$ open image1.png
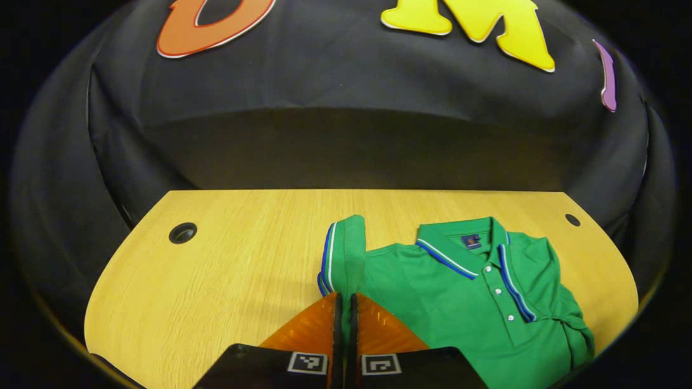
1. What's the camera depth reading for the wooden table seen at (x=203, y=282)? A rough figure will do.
About 20 centimeters from the camera.
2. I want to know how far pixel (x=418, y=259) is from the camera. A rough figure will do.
It's 23 centimeters away.
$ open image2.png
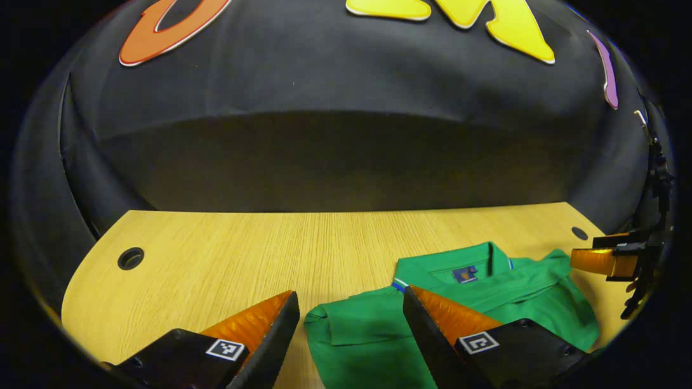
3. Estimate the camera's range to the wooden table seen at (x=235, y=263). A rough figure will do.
About 24 centimeters.
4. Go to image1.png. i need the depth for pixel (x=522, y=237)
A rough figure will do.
Maybe 24 centimeters.
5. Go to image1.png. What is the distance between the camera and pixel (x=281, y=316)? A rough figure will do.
The camera is 17 centimeters from pixel (x=281, y=316).
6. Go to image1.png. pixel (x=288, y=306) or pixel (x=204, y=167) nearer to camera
Pixel (x=288, y=306), by the look of it.
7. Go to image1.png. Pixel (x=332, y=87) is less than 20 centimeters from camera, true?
No
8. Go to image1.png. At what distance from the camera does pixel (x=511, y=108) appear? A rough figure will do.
Its depth is about 23 centimeters.
